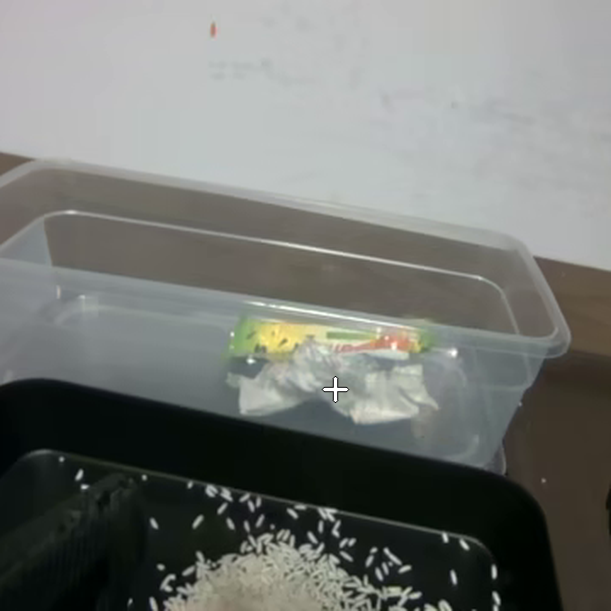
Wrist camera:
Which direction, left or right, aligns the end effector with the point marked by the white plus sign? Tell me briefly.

left

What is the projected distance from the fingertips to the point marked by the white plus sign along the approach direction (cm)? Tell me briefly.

17.0 cm or so.

